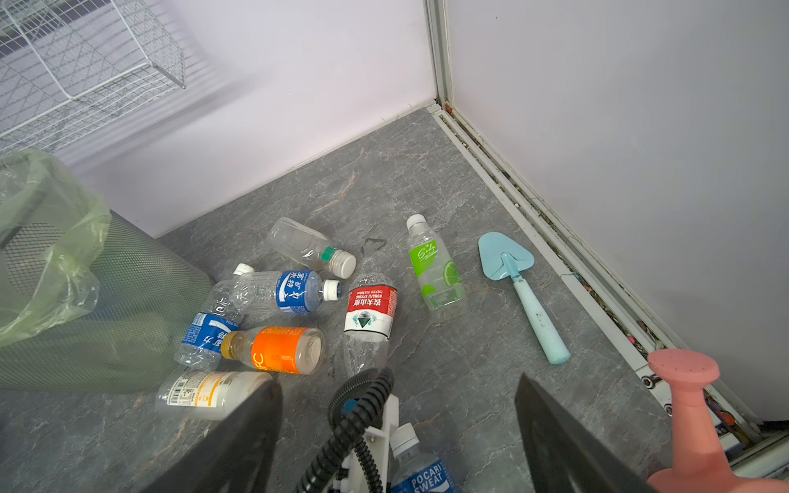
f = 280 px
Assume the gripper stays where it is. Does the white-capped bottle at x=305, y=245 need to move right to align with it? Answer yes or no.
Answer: yes
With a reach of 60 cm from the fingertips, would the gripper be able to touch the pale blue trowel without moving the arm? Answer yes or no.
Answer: yes
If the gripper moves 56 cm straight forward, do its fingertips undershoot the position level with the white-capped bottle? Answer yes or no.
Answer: no
